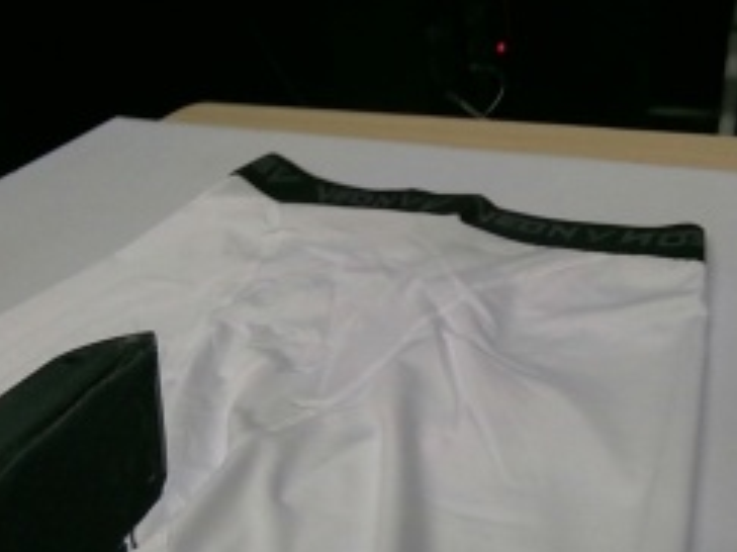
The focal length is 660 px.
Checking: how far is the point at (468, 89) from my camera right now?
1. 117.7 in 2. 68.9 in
2
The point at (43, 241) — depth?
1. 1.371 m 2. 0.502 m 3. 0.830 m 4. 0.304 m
2
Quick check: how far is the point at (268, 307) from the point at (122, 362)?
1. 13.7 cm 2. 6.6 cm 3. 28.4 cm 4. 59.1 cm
3
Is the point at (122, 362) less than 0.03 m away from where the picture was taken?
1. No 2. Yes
1
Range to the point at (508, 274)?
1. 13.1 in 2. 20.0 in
1
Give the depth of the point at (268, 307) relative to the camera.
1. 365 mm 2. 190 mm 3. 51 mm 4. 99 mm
1
